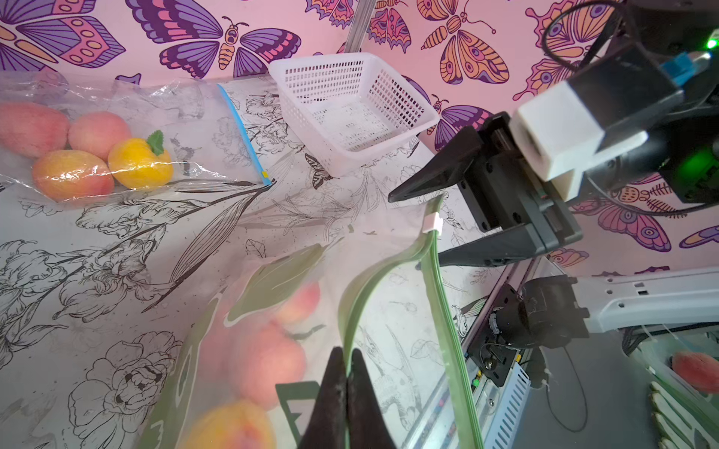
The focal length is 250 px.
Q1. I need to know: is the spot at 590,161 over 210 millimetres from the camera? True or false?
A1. False.

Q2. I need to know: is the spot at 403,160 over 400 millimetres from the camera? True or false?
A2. True.

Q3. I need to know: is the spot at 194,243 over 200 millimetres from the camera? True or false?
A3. True.

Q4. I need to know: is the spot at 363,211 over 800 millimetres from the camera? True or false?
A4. False.

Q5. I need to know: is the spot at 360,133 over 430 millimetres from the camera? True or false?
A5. True.

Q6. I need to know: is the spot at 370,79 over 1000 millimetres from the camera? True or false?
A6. False.

